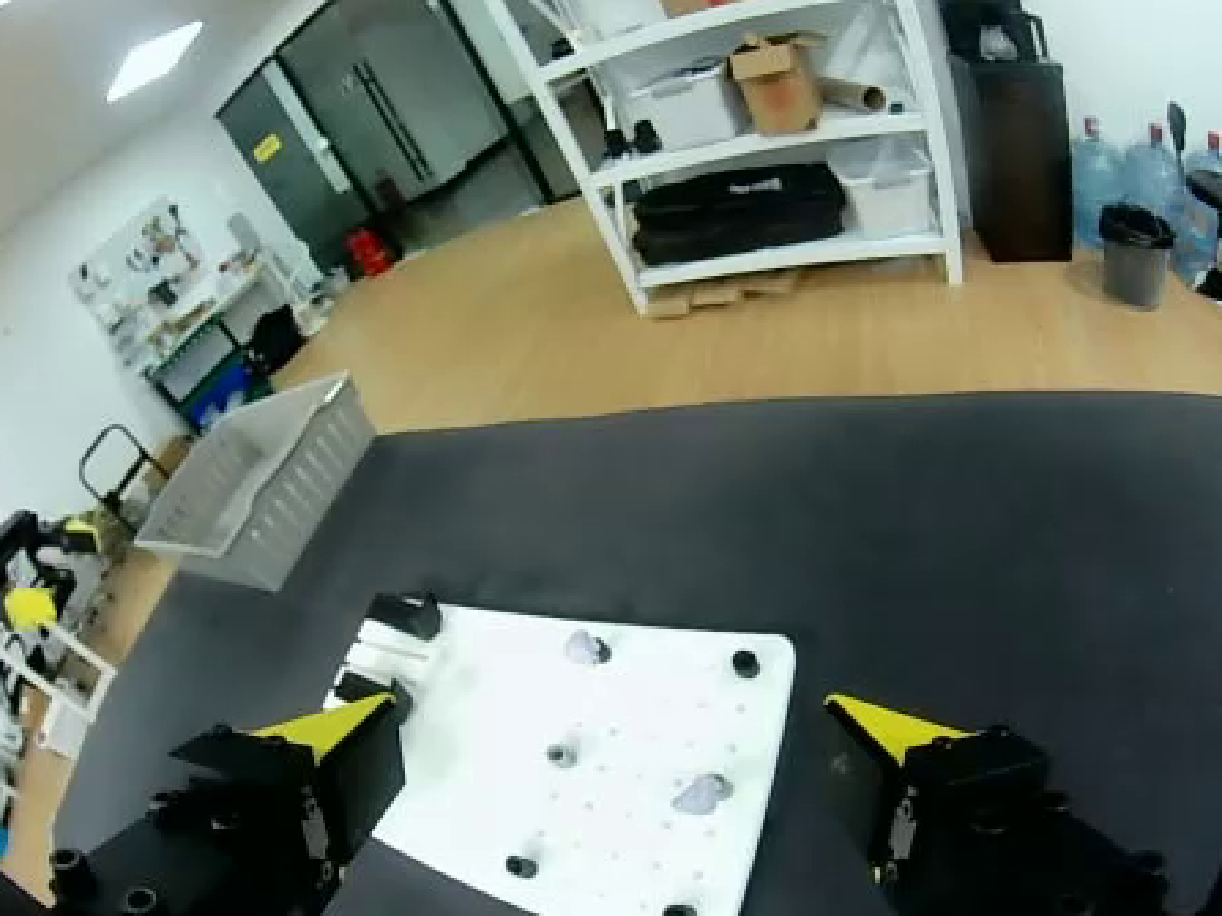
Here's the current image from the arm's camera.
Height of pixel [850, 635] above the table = 0.0 inches.
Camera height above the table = 10.1 inches.
